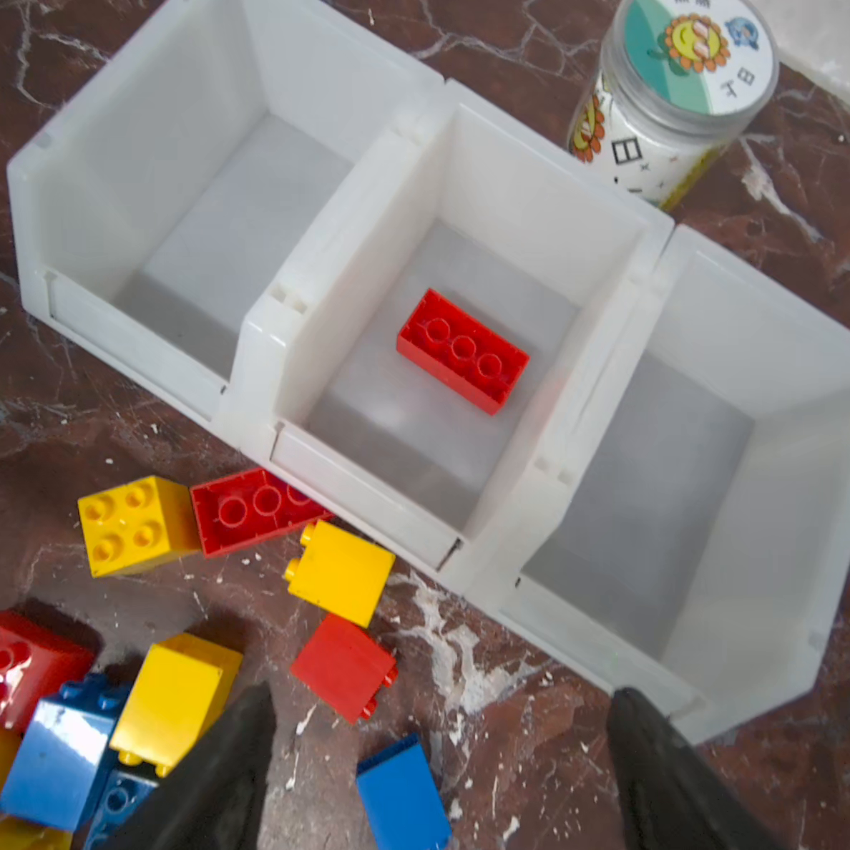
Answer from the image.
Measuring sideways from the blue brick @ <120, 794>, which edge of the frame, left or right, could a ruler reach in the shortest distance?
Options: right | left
left
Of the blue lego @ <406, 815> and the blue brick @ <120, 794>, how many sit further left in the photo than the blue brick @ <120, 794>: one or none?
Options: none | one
none
